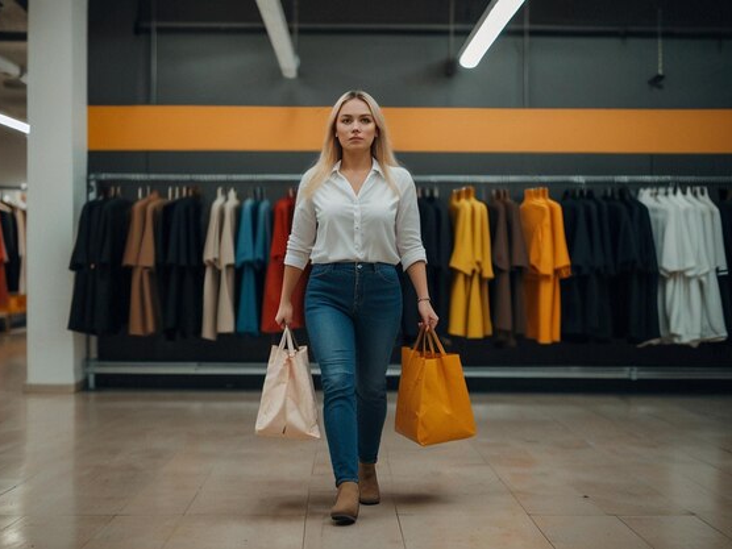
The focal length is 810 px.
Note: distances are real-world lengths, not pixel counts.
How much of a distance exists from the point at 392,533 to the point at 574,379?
433 centimetres

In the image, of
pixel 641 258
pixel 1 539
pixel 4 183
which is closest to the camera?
pixel 1 539

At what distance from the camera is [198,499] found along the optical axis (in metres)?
3.30

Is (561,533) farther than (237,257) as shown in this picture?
No

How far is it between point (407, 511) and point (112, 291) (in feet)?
12.4

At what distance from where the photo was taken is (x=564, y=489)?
3.53 m

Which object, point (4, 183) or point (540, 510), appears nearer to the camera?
point (540, 510)

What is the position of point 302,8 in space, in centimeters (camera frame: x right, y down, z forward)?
(-54, -227, 686)

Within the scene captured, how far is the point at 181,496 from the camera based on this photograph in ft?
11.0

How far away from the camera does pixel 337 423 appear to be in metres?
2.97

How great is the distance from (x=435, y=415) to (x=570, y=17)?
16.1 feet

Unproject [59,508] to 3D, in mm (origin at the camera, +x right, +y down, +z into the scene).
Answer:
(-1200, 919, 3143)

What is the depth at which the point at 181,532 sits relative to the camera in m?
2.84

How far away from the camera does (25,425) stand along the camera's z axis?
4.98 meters

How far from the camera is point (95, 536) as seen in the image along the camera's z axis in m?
2.79

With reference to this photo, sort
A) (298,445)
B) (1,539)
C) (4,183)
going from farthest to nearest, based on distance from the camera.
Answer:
(4,183), (298,445), (1,539)

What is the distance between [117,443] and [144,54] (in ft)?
12.1

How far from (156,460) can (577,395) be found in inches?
147

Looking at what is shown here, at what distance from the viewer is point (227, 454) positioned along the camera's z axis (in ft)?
13.8

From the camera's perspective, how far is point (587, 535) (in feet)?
9.31

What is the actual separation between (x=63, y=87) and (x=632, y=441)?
4.91m

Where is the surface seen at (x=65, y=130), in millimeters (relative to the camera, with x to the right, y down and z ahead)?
(-2380, -1135, 6344)
